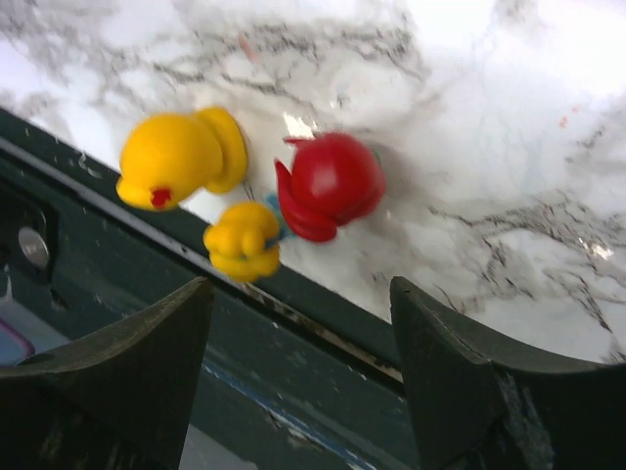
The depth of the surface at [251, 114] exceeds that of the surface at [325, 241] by 45 mm.
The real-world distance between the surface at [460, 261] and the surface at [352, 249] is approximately 48 mm.
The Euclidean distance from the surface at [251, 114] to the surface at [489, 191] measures 109 mm.
